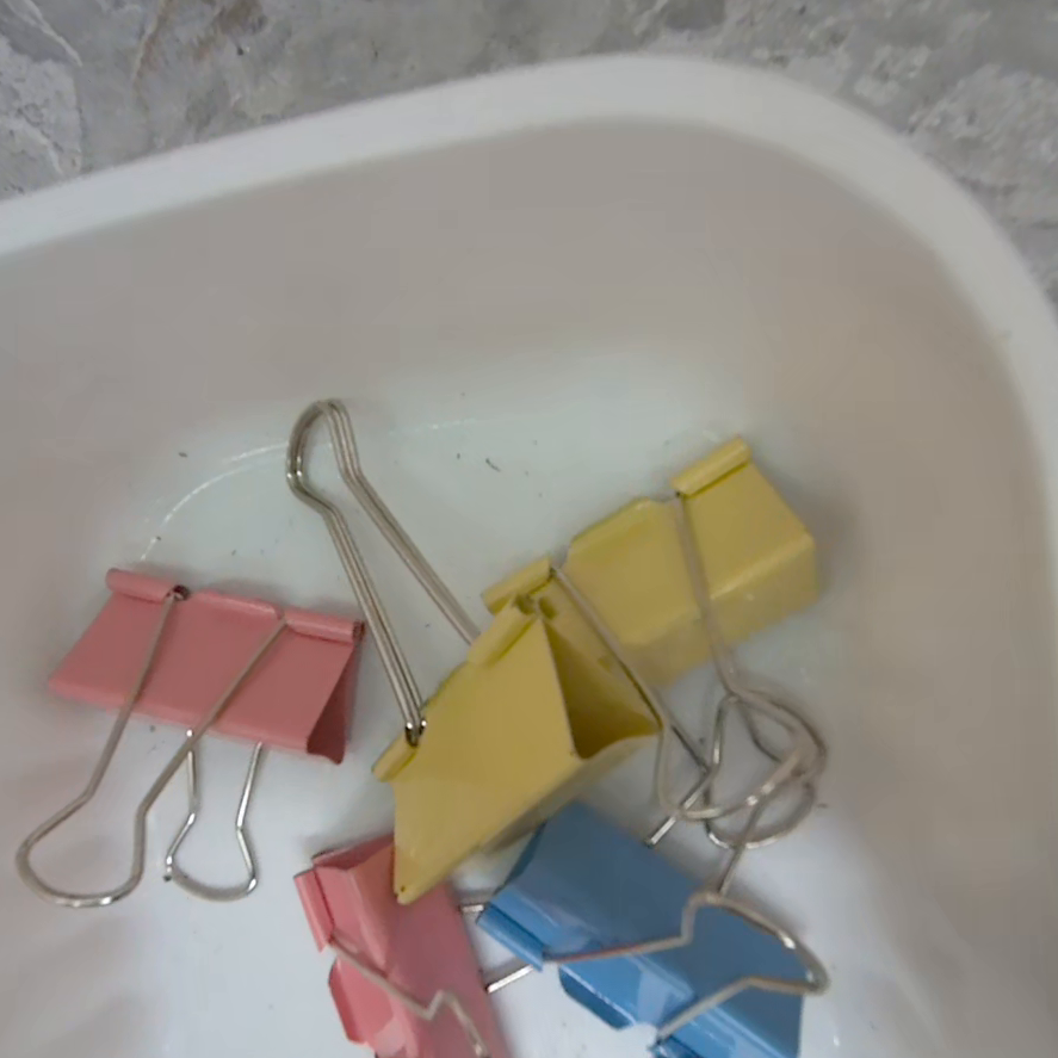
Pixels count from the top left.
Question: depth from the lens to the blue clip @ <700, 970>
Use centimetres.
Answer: Roughly 13.7 centimetres

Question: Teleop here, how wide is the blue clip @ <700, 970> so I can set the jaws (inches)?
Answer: Roughly 1.1 inches

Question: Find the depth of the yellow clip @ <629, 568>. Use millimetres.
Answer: Roughly 131 millimetres

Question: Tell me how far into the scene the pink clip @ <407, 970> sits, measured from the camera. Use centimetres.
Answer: Roughly 13.9 centimetres

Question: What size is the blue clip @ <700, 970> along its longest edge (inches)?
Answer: Roughly 2.2 inches

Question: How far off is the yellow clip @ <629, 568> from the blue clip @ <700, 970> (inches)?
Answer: Roughly 2.6 inches

